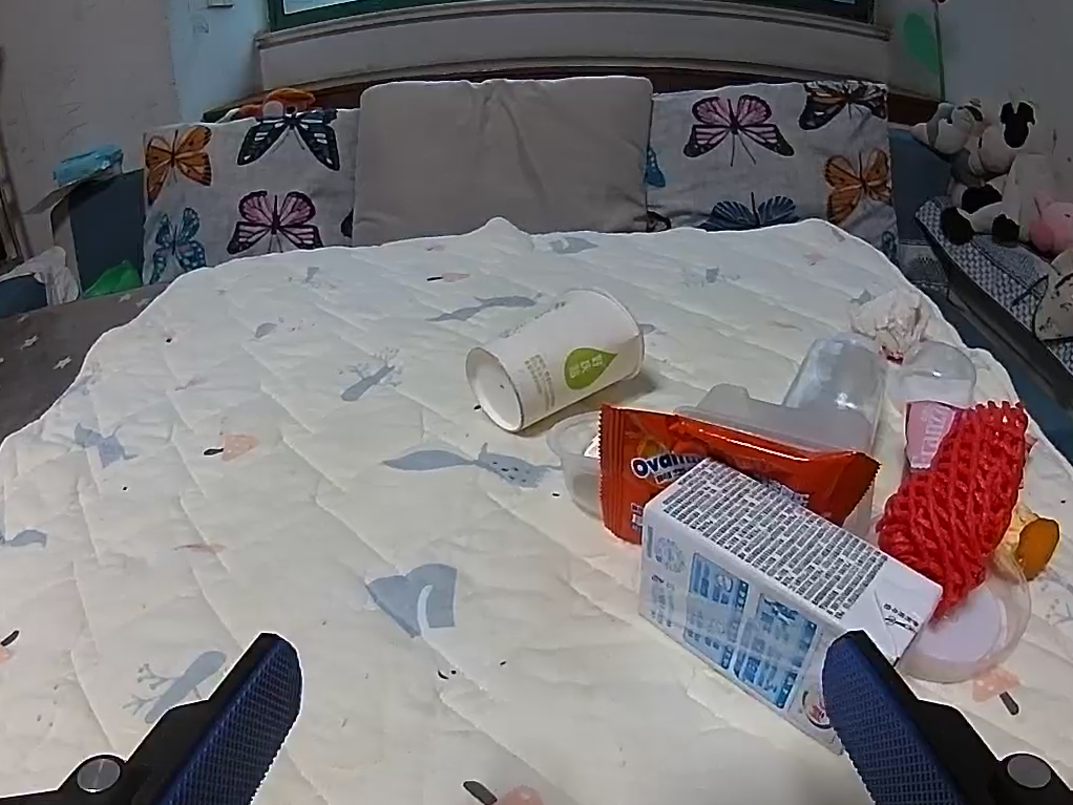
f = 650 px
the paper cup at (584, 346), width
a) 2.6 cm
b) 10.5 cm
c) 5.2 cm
c
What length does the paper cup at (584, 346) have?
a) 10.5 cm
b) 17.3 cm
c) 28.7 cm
a
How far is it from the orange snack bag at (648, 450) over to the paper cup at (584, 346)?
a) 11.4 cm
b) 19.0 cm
a
